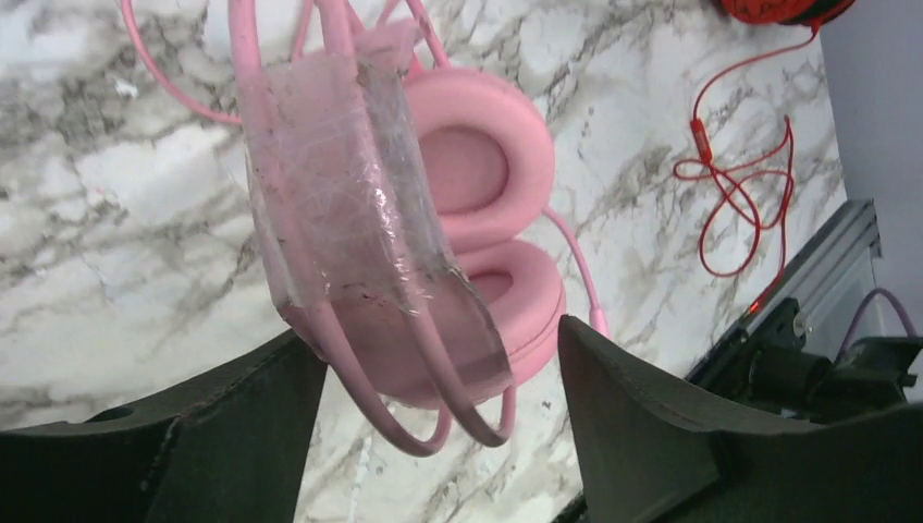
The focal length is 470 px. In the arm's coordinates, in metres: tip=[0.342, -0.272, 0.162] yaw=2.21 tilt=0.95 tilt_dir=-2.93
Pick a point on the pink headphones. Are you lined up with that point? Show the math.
Pink headphones: at (479, 122)
Where the gripper would land, going straight down: (443, 326)
Gap right in the image ≈ 0.051 m
Gap up in the image ≈ 0.084 m
Image right, in the arm's axes = (cos(yaw), sin(yaw)) = (cos(2.21), sin(2.21)) = (-0.597, 0.803)
Image up, in the arm's axes = (-sin(yaw), cos(yaw)) = (-0.803, -0.597)
Move = gap right × image right + gap up × image up = 0.051 × (-0.597, 0.803) + 0.084 × (-0.803, -0.597) = (-0.098, -0.009) m
New position = tip + move = (0.342, -0.272) + (-0.098, -0.009) = (0.244, -0.281) m
Distance to move = √((-0.098)² + (-0.009)²) = 0.098 m
Lined up (within 0.02 m)? 0.098 ≥ 0.02, so no
